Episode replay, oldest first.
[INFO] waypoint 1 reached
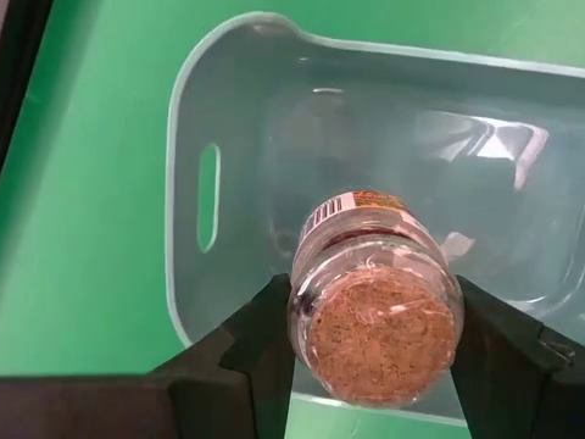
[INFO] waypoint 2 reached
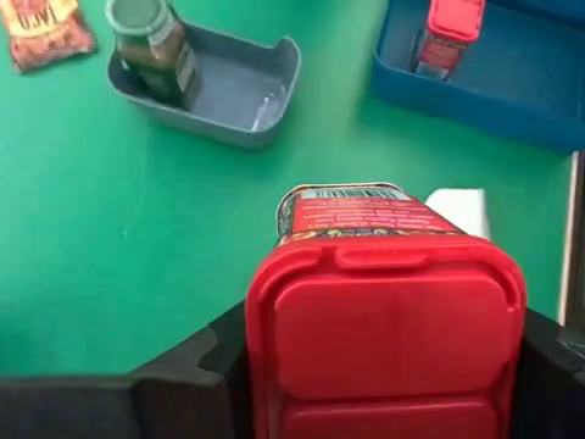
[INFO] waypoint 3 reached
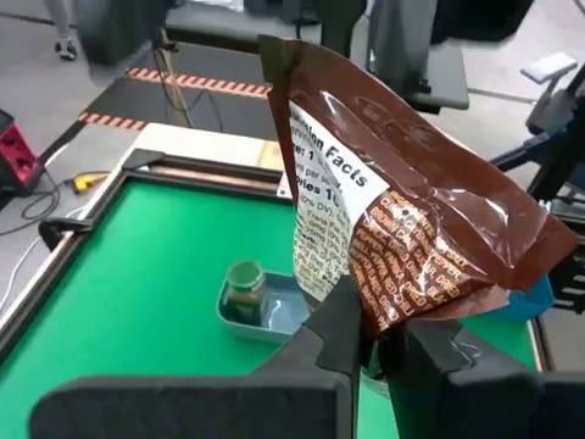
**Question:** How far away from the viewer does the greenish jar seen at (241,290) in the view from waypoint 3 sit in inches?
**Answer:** Depth: 19.8 inches.

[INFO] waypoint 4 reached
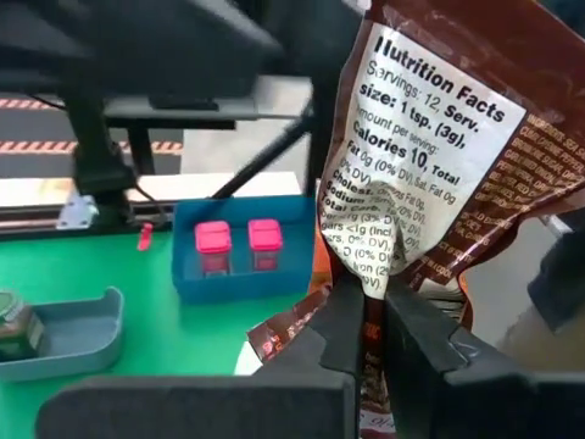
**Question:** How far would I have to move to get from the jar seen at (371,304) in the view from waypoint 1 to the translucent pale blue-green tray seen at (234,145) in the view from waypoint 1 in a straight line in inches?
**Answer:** The distance is about 3.0 inches.

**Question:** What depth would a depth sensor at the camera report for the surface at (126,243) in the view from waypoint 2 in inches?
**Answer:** 14.7 inches or so.

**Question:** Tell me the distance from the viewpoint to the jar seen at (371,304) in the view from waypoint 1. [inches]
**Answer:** Roughly 3.1 inches from the viewpoint.

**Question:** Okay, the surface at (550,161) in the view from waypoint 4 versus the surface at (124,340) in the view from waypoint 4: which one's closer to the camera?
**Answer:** The surface at (550,161) in the view from waypoint 4.

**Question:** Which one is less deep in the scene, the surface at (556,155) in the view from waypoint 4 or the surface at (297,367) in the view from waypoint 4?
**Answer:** The nearer one is the surface at (297,367) in the view from waypoint 4.

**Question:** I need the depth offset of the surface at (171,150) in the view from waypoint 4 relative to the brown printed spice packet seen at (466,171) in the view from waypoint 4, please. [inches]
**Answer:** 96.3 inches behind.

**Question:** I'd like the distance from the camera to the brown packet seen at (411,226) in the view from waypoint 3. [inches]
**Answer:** It's about 3.7 inches away.

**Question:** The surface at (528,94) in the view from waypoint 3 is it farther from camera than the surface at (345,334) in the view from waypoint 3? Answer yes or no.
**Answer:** Yes.

